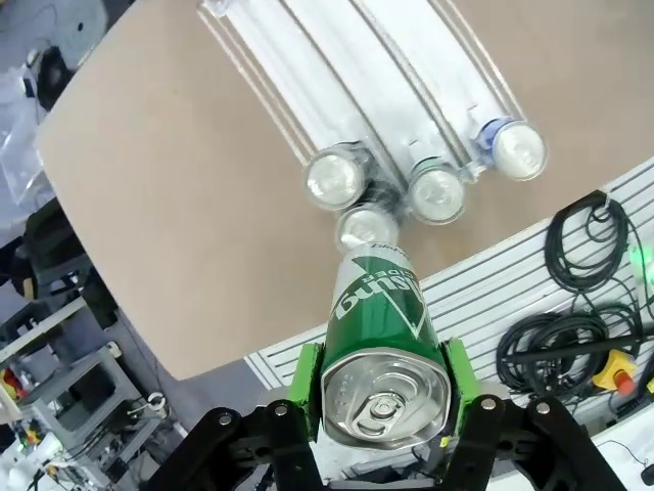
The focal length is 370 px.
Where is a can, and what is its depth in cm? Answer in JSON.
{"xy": [384, 381], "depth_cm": 11.2}
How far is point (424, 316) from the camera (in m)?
0.142
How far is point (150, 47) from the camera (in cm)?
45.9
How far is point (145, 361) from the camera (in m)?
2.013
